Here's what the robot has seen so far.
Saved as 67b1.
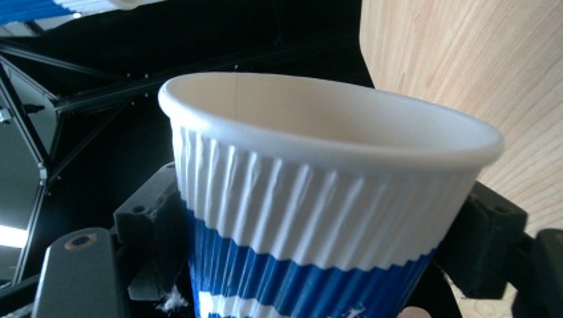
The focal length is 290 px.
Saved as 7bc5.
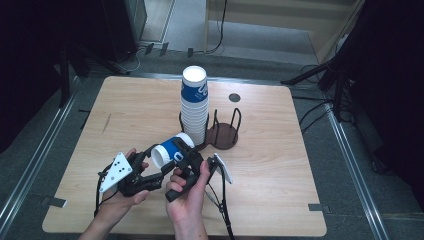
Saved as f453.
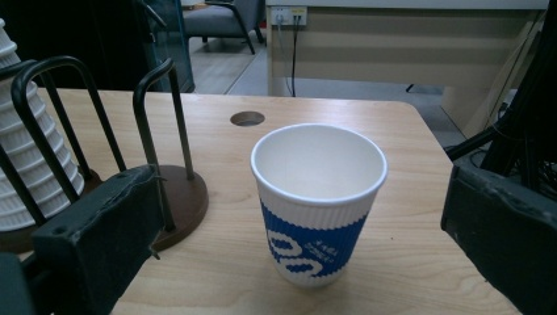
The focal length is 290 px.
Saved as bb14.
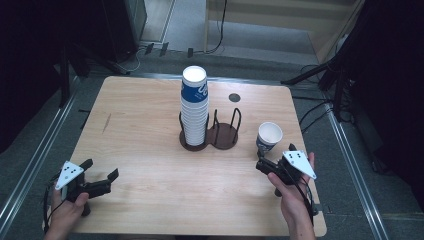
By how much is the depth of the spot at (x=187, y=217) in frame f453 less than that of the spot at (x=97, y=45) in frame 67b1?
41.8in
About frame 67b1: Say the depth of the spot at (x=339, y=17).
Around 52.1in
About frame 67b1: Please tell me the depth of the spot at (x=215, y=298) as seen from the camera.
Around 2.7in
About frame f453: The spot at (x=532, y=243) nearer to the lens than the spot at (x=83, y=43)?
Yes
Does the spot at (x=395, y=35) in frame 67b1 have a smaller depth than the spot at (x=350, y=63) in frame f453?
Yes
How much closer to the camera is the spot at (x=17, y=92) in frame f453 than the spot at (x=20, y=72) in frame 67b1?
45.1in
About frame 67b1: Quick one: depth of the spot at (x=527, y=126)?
Around 7.5in
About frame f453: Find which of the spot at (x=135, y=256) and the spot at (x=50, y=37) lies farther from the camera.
The spot at (x=50, y=37)
